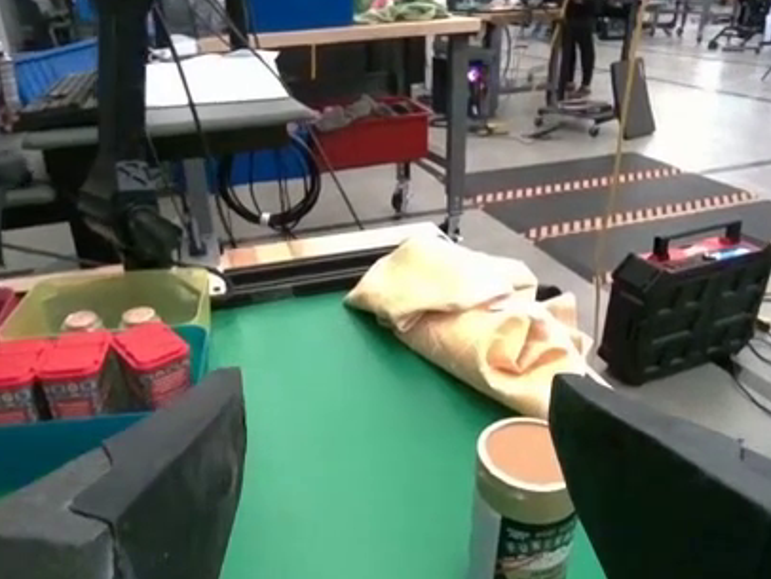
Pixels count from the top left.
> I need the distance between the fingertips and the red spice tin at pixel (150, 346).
Around 42.7 cm.
